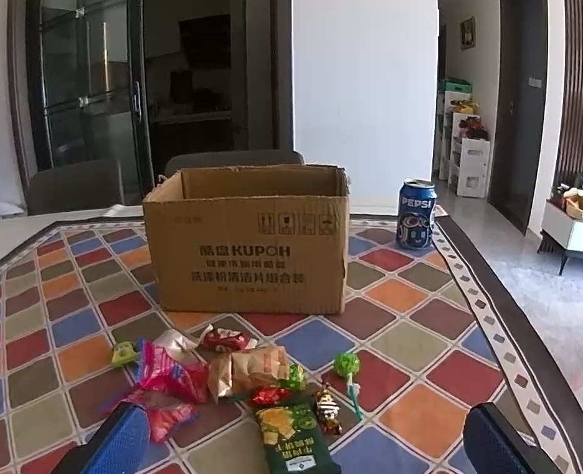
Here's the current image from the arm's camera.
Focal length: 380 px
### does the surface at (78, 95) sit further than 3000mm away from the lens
no

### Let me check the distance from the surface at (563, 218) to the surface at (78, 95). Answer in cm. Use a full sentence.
The real-world distance between the surface at (563, 218) and the surface at (78, 95) is approximately 290.0cm.

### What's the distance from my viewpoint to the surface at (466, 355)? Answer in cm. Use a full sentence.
The depth of the surface at (466, 355) is 37.1cm.

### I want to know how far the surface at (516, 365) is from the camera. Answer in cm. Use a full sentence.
The surface at (516, 365) has a depth from the camera of 34.5cm.

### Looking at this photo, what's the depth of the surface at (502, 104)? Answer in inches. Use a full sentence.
The distance between the lens and the surface at (502, 104) is 120.4in.

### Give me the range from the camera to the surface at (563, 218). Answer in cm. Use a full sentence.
The depth of the surface at (563, 218) is 198.1cm.

